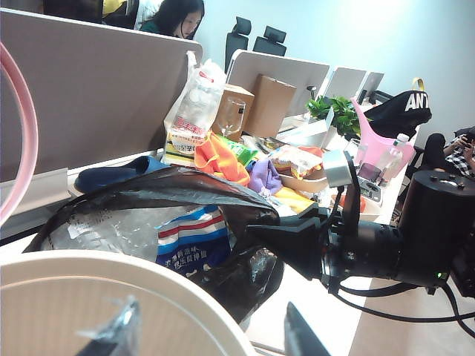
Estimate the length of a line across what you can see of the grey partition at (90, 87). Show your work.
Real span ≈ 32.5 cm
Edges: (77, 167), (102, 25)
Apparent span = √((102 - 77)² + (167 - 25)²) = 144 px
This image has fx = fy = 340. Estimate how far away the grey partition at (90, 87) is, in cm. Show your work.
Distance = focal length · real span / apparent span = 340 · 32.5 / 144 = 76.7 cm
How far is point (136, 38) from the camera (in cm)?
74.3
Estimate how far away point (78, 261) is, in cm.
26.2
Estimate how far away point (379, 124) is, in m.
1.899
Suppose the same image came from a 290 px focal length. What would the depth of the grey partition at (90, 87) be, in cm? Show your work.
Distance = focal length · real span / apparent span = 290 · 32.5 / 144 = 65.5 cm
